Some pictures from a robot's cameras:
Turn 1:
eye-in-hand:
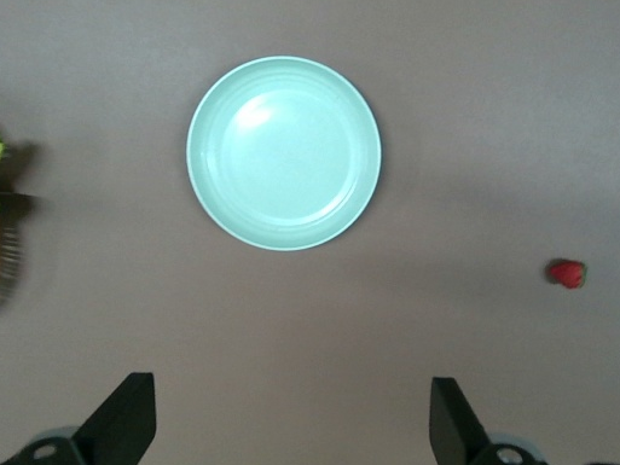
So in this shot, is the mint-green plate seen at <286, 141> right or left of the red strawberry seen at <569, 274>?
left

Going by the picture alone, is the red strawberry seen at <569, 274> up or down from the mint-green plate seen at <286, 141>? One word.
down

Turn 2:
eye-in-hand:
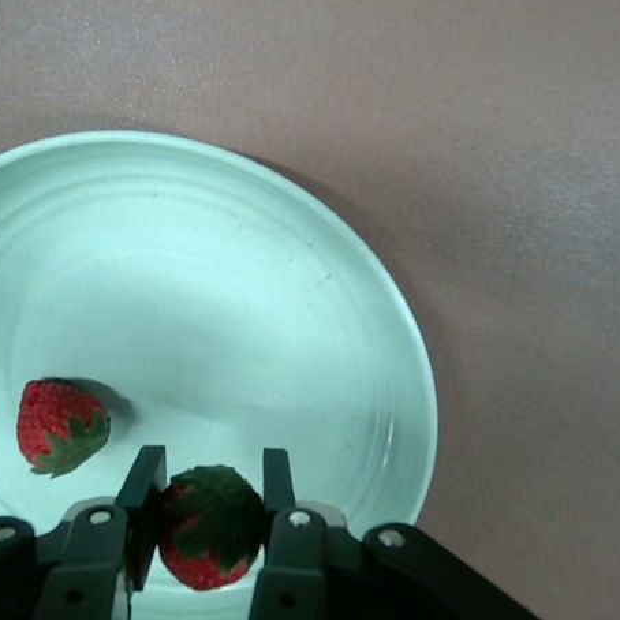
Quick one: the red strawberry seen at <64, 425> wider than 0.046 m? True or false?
False

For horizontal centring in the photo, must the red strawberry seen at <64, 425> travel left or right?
right

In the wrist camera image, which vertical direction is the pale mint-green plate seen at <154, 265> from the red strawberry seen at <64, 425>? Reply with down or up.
up

